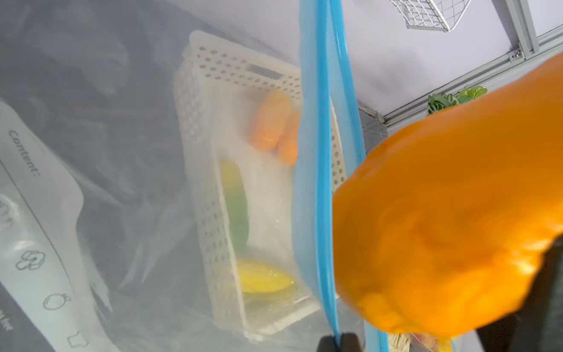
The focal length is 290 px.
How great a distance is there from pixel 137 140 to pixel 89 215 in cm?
9.5

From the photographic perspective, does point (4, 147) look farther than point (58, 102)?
No

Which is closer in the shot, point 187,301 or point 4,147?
point 4,147

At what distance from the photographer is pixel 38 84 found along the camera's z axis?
33.5 centimetres

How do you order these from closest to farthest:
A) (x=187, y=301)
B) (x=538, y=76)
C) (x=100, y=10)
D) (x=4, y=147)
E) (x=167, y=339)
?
(x=538, y=76), (x=4, y=147), (x=167, y=339), (x=187, y=301), (x=100, y=10)

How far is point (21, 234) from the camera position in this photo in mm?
293

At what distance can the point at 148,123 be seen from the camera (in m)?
0.391

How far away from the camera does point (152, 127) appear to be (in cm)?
39.2

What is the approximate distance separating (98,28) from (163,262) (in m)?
0.269

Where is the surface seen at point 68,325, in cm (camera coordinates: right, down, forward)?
(-18.8, 12.7, 29.1)

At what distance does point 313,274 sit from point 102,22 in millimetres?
419

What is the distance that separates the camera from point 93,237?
1.057 ft

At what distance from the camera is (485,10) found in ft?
1.741

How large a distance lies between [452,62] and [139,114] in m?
0.690

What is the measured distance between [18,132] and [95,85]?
86 millimetres

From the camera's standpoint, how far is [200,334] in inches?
13.92

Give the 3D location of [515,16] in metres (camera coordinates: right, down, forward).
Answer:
(0.461, -0.297, 0.508)

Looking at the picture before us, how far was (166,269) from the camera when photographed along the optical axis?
353 mm

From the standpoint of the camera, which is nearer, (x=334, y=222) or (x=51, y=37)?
(x=334, y=222)

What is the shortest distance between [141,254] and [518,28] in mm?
764

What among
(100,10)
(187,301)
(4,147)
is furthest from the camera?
(100,10)

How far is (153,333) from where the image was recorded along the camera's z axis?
0.327 m

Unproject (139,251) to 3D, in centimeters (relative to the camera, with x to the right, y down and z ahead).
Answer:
(-15.0, 7.8, 34.2)
